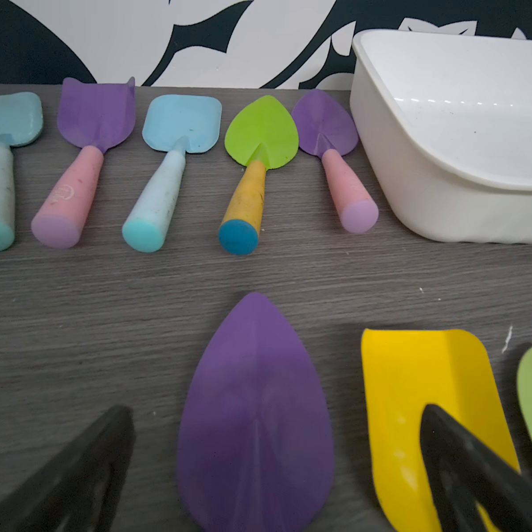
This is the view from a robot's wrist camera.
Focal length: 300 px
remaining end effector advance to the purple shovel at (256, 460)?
1.7 cm.
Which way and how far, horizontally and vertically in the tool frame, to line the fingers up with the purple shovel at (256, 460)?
Left 0.6 cm and down 4.8 cm.
